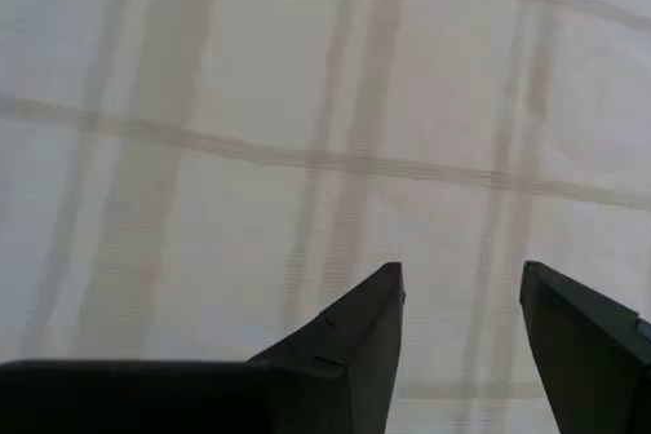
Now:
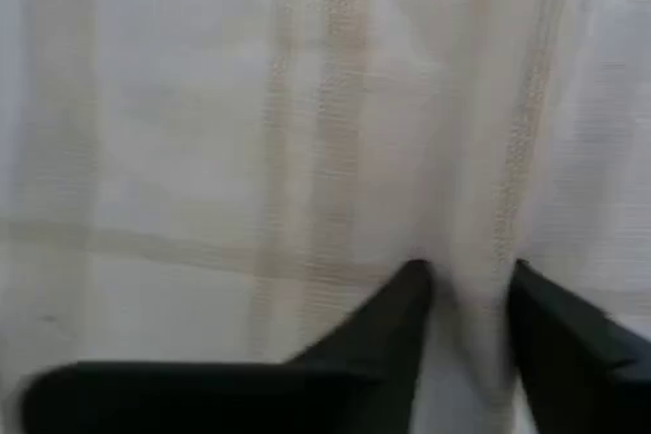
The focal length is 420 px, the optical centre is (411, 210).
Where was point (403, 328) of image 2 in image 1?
on the gripper
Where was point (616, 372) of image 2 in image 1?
on the gripper
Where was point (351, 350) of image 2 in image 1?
on the gripper
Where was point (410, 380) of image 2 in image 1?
on the gripper
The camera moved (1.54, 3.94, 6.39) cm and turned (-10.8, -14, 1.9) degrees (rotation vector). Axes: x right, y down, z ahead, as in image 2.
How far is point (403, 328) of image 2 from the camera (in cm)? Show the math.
Same point in image 1: it moves with the camera, so can't triangulate
Estimated depth ~ 7.0 cm
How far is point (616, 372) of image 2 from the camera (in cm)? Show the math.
Same point in image 1: it moves with the camera, so can't triangulate
Estimated depth ~ 5.5 cm
